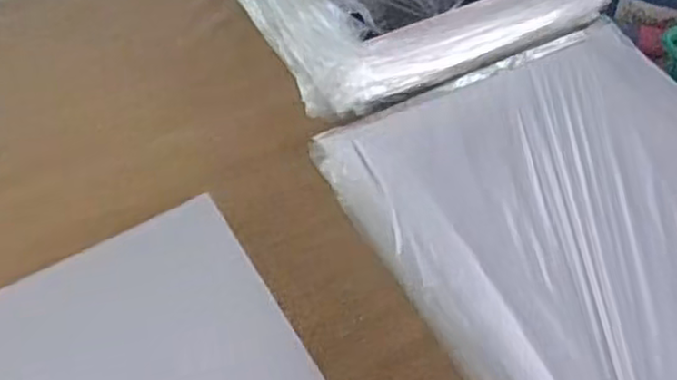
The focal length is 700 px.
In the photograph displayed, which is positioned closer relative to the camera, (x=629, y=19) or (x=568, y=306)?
(x=568, y=306)

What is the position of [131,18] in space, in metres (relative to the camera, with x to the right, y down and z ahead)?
(-0.234, -0.204, 0.873)

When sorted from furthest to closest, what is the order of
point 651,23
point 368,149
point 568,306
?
1. point 651,23
2. point 368,149
3. point 568,306

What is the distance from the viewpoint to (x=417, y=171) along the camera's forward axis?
53.0cm

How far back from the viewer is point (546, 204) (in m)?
0.494

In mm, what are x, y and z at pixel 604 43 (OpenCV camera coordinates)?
(246, -135, 604)

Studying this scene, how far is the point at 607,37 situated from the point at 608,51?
0.019m

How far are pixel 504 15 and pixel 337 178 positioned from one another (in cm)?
21.4

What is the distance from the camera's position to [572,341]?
0.418m

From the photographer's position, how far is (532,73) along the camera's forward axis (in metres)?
0.593

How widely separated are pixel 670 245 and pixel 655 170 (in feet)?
0.237

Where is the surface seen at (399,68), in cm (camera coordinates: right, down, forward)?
(5.2, -10.3, 58.5)

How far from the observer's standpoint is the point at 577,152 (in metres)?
0.524

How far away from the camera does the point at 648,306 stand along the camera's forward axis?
0.421 m

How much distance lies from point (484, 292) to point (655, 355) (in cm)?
11.1

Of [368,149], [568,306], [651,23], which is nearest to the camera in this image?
[568,306]

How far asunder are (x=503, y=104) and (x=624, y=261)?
18.1cm

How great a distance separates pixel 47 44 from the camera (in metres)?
0.873

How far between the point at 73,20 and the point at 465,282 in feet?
2.041

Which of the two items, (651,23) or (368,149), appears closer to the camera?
(368,149)

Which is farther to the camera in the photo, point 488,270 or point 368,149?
point 368,149

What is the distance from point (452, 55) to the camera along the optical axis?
0.593m

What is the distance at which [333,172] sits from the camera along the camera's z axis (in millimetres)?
551
